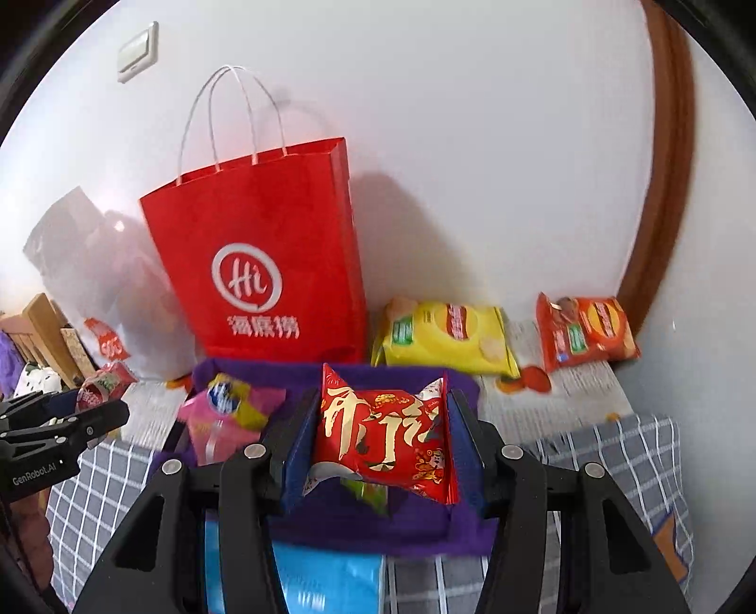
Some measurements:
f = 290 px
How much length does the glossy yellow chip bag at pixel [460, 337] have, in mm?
168

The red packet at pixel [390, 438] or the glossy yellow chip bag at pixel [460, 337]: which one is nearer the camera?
red packet

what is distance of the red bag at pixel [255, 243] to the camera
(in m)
0.247

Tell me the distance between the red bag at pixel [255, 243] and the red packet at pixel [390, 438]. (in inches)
8.9

